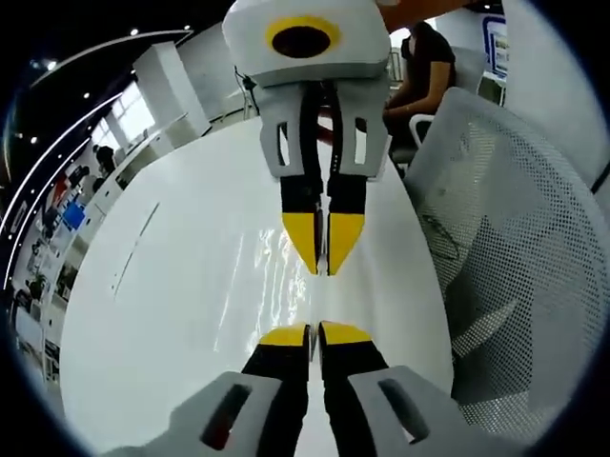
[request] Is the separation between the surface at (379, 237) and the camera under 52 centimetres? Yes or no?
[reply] yes
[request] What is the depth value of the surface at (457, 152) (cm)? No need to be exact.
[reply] 19
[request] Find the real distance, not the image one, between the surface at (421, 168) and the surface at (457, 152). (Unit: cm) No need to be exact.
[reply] 7
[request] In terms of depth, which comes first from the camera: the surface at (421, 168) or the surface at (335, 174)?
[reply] surface at (335, 174)
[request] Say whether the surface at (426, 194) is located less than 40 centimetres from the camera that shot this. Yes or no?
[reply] yes
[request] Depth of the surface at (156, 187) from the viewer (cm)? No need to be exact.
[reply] 54
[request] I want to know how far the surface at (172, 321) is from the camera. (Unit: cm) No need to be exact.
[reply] 21
